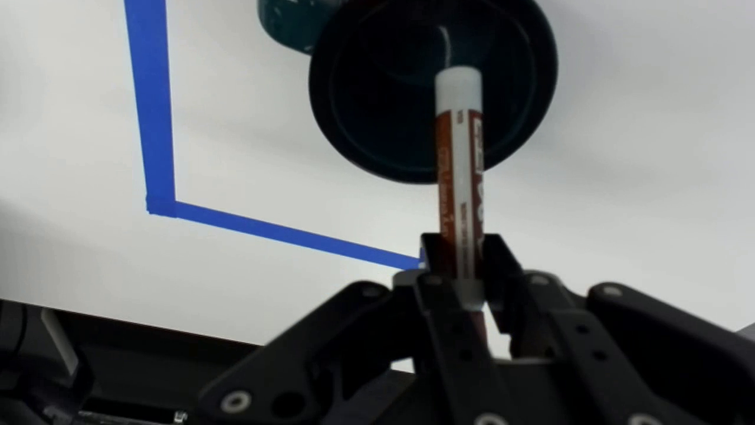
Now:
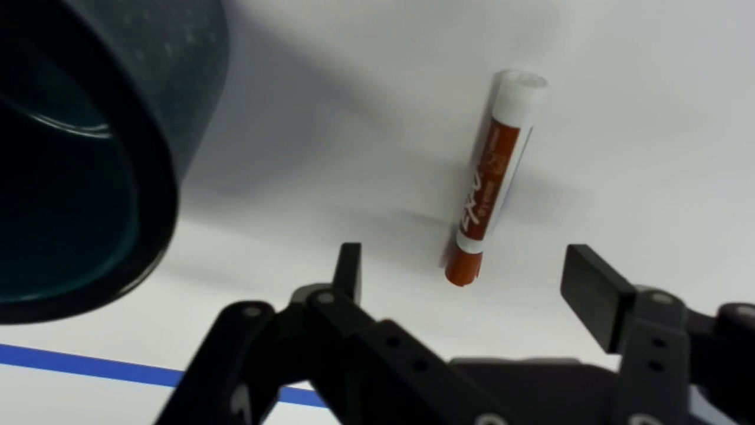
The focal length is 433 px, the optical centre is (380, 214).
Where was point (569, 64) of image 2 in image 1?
out of view
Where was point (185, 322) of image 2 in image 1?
[419, 217]
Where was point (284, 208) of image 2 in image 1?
hidden
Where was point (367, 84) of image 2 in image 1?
[598, 36]
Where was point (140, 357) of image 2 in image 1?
[380, 244]
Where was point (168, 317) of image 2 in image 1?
[409, 213]
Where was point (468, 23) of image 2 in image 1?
out of view
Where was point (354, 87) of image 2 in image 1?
[588, 39]
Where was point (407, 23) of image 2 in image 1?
out of view
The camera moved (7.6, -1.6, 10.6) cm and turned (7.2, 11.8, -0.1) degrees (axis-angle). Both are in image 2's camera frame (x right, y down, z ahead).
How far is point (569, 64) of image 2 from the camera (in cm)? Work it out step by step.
In image 1: out of view, so can't triangulate
Depth by eye: about 17.6 cm
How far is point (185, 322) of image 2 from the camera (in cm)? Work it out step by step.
In image 1: (419, 217)
Lens distortion: small
Corrected for the turn = (419, 217) rotated by (-7.2, -11.8, 0.1) degrees = (329, 272)
Parallax in x = 329 - 185 = 144 px
Pixels from centre = 329 - 380 = -51 px
Depth = (focal length * move right - pixels from centre * move ahead) / parallax = (433 * 7.6 - (-51) * 10.6) / 144 = (3290.8 - (-540.6)) / 144 = 3831.4 / 144 = 26.6 cm
